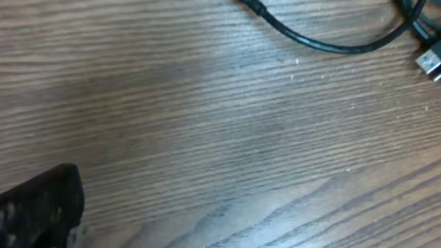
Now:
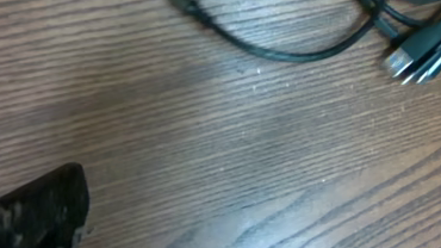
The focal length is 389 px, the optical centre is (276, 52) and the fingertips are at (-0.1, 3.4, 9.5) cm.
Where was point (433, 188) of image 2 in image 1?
out of view
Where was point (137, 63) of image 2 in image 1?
[187, 45]
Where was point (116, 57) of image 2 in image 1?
[168, 38]
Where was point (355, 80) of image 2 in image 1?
[384, 77]
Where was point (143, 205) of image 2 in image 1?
[174, 180]
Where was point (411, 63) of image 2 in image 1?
out of view
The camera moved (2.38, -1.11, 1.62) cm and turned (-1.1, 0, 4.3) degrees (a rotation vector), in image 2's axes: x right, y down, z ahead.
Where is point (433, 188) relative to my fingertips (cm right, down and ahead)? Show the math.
Match in image 1: out of view, so can't triangulate
Depth ≈ 25.8 cm
Right of the camera ≈ 10.5 cm
Down from the camera ≈ 9.2 cm
From the fingertips = (right, down, depth) - fingertips = (10.5, 9.2, 25.8) - (-0.1, 3.4, 9.5) = (10.6, 5.8, 16.3) cm
Between the fingers? no
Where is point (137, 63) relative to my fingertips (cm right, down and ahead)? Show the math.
Match in image 1: (187, 45)
Lens distortion: small
Without the rotation = (187, 45) rotated by (1.1, 0, -4.3) degrees = (186, 44)
Shift in x = 186 - 137 = 49 px
Pixels from centre = 186 - 276 = -90 px
Depth = (focal length × move right - pixels from centre × move ahead) / shift = (389 × 2.38 - (-90) × 1.62) / 49 = (925.82 - (-145.8)) / 49 = 1071.62 / 49 = 21.9 cm
Right of the camera = (x - centre x) × depth / focal length = (137 - 276) × 21.9 / 389 = -7.8 cm
Down from the camera = (y - centre y) × depth / focal length = (63 - 52) × 21.9 / 389 = 0.6 cm
From the fingertips = (right, down, depth) - fingertips = (-7.8, 0.6, 21.9) - (-0.1, 3.4, 9.5) = (-7.7, -2.8, 12.4) cm
Between the fingers? no
